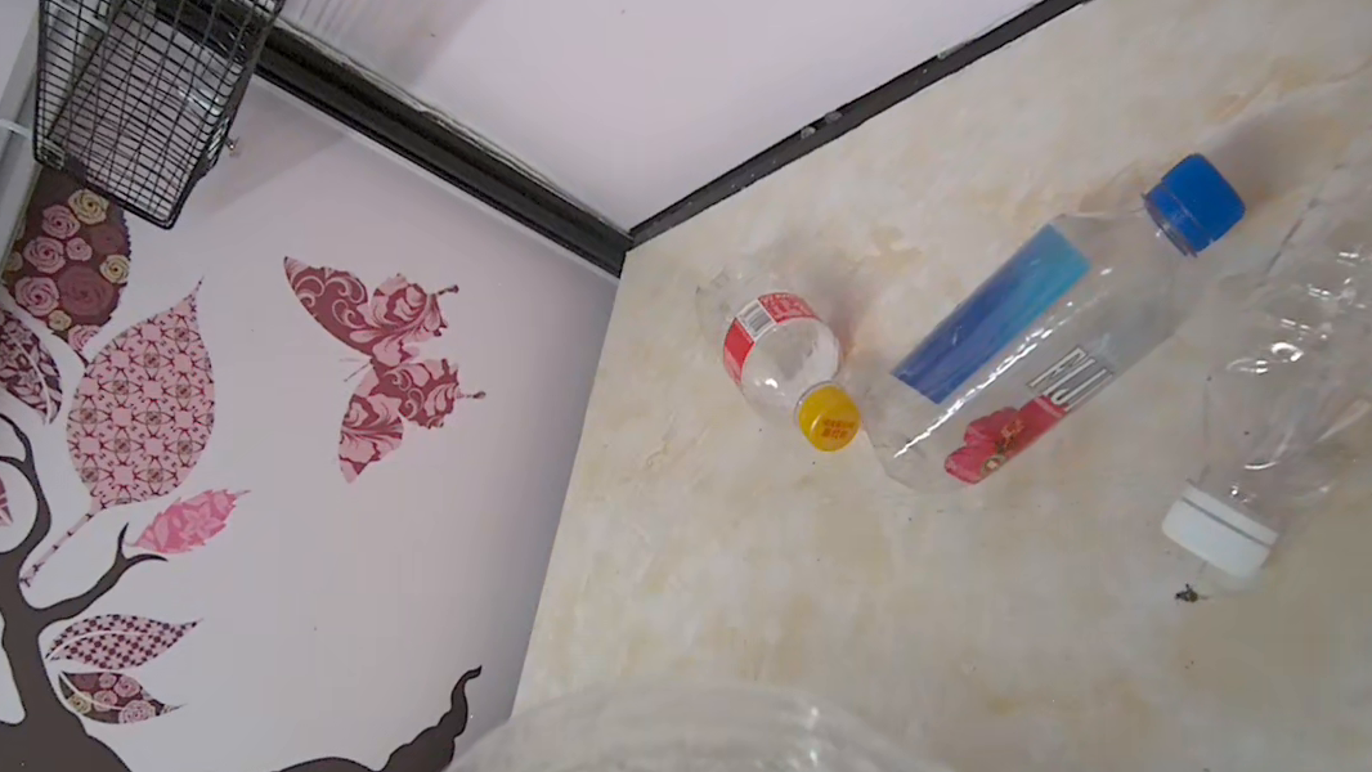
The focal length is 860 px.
Query: hey, in this photo is the yellow cap seen at (825, 416) on the left or right side of the blue-capped bottle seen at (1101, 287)?
Result: Left
Query: depth check: moving the white cap seen at (1211, 528) to the yellow cap seen at (825, 416), does it go closer to the camera or farther from it?
Result: Farther
Query: one word, left or right: which side of the yellow cap seen at (825, 416) is the white cap seen at (1211, 528) on in the picture?
Result: Right
Query: Is the blue-capped bottle too wide for a 1.1 in grip? Answer yes or no.
Result: Yes
Query: Moving the yellow cap seen at (825, 416) toward the blue-capped bottle: up or down, as seen in the picture?
Result: Up
Query: I need the image direction: is the white cap seen at (1211, 528) up or down from the blue-capped bottle in this shot?
Result: Down
